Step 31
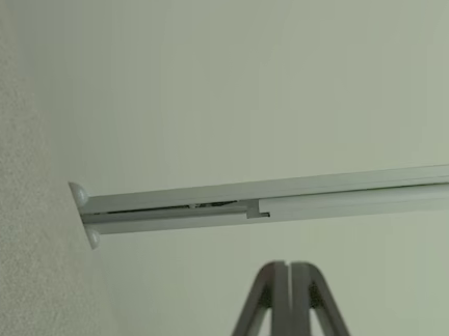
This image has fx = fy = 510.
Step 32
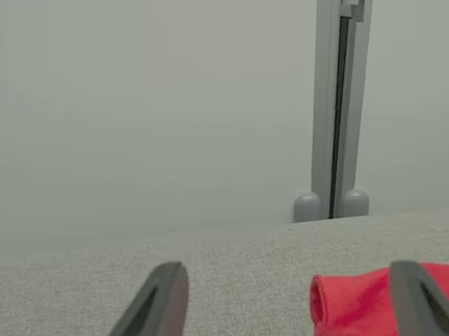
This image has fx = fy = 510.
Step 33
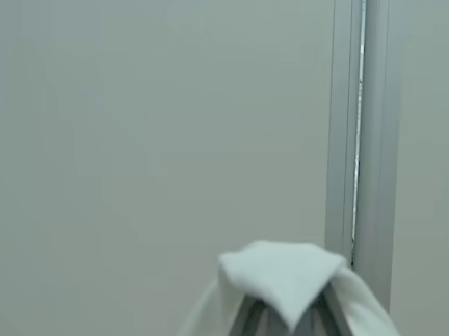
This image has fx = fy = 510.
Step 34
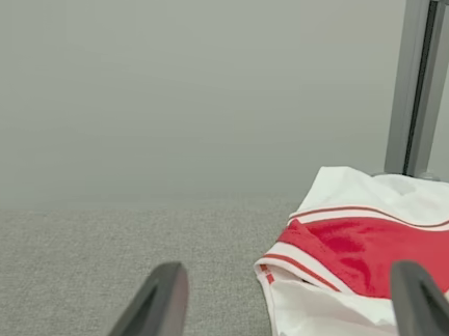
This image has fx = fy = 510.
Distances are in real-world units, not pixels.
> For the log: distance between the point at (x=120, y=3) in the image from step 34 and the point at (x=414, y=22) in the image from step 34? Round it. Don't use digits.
Fourteen inches
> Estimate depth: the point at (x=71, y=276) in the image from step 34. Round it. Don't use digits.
Twelve inches
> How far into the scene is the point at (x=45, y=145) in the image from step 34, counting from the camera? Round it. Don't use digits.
Twenty-nine inches
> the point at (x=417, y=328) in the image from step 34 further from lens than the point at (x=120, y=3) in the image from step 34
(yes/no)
No
